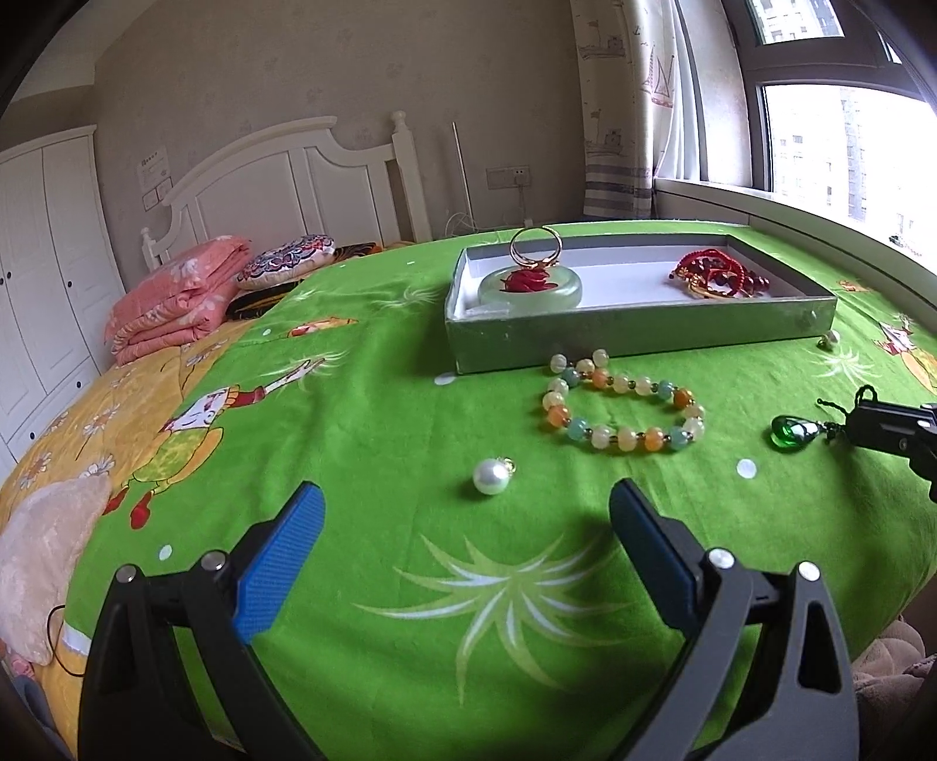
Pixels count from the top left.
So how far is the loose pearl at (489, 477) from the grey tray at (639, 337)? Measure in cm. Approx. 12.0 cm.
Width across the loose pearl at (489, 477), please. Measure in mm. Approx. 14 mm.
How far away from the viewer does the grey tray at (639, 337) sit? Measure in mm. Approx. 186 mm.
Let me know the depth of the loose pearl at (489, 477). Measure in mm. Approx. 131 mm.
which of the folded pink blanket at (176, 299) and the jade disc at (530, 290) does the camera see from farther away The folded pink blanket.
